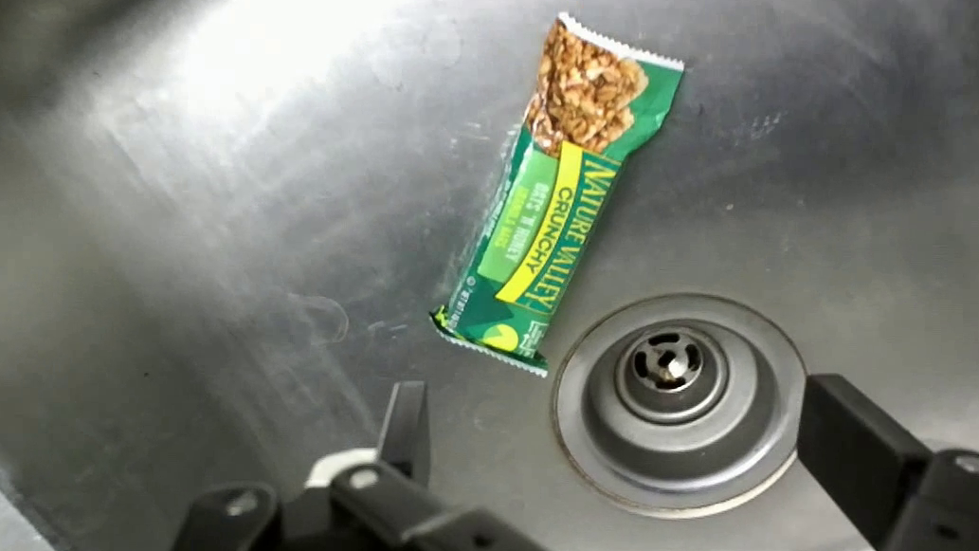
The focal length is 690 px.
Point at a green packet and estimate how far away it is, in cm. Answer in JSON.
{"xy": [606, 82], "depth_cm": 25.4}
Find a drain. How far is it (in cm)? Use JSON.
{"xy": [678, 393], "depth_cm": 34.3}
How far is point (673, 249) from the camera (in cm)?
28.8
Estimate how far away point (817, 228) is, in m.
0.279
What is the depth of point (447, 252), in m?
0.297
